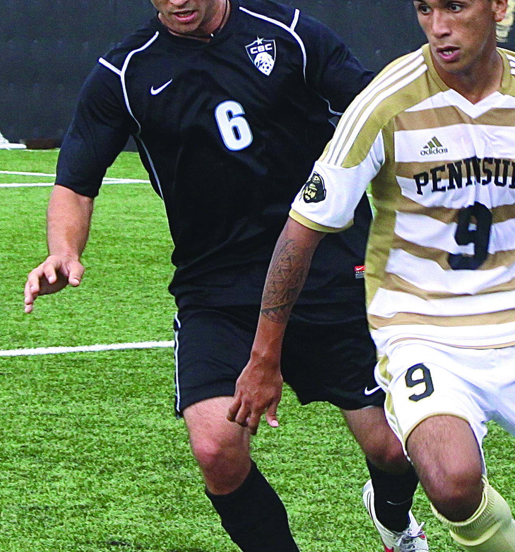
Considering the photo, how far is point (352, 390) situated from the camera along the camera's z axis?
7942mm

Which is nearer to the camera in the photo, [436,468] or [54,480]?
[436,468]

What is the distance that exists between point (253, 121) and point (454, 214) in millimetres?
959

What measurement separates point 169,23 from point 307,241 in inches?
40.4

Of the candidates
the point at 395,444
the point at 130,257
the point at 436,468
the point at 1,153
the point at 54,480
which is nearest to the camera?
the point at 436,468

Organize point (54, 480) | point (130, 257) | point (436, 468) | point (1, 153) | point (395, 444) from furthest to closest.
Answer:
point (1, 153)
point (130, 257)
point (54, 480)
point (395, 444)
point (436, 468)

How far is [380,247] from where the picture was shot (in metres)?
7.32

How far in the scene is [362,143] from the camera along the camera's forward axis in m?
6.98

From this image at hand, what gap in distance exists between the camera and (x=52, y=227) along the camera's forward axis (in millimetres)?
7829

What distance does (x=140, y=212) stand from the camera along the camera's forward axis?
22.4 m

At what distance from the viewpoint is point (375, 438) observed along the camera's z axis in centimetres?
796

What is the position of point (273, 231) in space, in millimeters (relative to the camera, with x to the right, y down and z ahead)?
(40, -110, 8025)

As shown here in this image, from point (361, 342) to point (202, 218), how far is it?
502mm

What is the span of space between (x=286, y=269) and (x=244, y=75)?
1011 millimetres

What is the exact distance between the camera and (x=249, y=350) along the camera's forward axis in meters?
7.76

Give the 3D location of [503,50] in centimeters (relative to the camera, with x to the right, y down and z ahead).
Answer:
(56, -51, 728)

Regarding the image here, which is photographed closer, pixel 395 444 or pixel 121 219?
pixel 395 444

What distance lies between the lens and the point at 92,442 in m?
10.7

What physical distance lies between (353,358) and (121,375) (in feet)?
15.6

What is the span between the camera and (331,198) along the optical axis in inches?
274

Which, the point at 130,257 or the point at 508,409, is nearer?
the point at 508,409

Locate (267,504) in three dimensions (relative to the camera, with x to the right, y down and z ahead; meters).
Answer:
(0.02, 0.53, 7.42)

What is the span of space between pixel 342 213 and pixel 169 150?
104 cm
